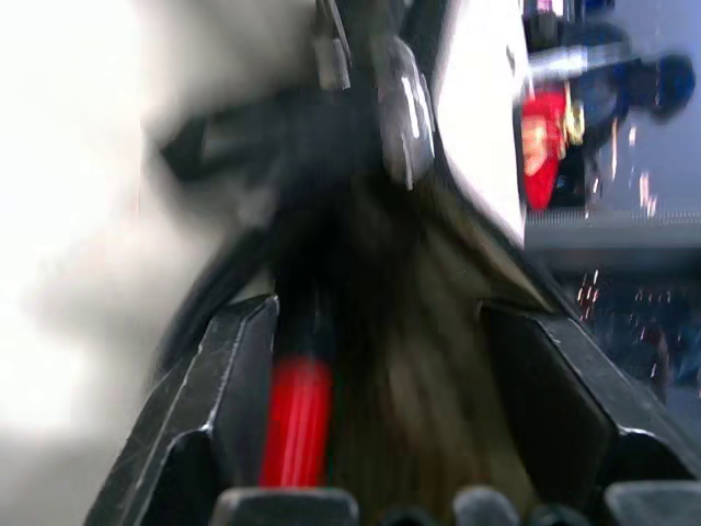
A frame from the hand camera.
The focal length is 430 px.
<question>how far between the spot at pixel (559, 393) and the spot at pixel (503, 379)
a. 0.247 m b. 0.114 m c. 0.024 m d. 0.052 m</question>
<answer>c.</answer>
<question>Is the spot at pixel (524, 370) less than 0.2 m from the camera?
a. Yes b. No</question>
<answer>a.</answer>
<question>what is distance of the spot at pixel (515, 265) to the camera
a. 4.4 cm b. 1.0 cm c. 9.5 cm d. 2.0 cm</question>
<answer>c.</answer>
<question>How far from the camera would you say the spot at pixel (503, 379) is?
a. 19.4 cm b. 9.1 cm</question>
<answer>b.</answer>
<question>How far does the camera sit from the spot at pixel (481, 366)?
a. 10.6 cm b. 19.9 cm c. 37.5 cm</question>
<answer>a.</answer>
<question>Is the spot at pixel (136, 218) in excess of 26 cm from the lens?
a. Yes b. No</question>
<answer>b.</answer>
